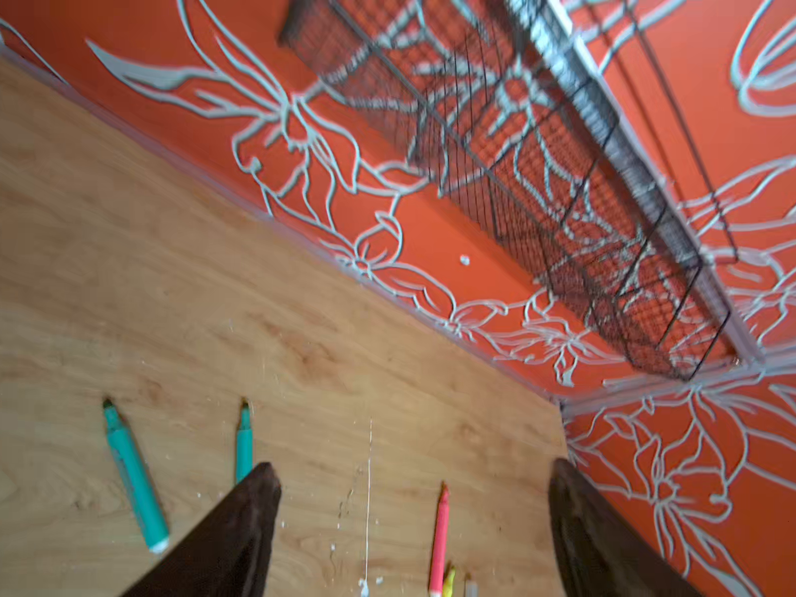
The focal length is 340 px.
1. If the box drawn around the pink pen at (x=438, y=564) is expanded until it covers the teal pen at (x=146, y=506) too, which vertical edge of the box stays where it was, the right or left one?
right
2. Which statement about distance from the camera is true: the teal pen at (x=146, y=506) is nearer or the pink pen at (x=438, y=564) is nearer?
the teal pen is nearer
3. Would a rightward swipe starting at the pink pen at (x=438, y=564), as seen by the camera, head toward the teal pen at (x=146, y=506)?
no
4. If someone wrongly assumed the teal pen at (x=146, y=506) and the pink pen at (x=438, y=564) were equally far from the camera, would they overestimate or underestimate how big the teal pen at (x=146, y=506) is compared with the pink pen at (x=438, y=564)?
overestimate
